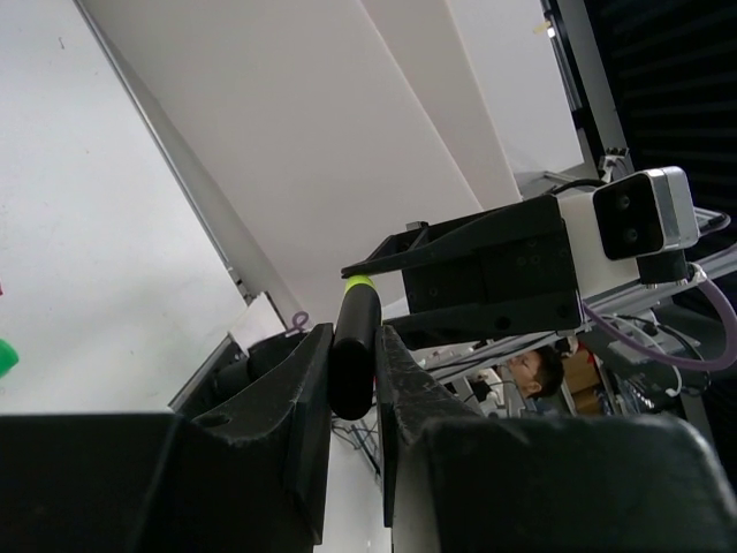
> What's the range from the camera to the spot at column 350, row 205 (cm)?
87.2 centimeters.
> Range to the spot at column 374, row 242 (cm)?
89.8 centimeters.
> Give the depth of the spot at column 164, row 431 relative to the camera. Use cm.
3.5 centimeters.
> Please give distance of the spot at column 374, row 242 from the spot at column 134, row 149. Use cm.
44.4 centimeters.
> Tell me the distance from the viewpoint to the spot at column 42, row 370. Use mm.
392 millimeters.
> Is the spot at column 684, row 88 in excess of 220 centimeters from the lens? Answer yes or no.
Yes.
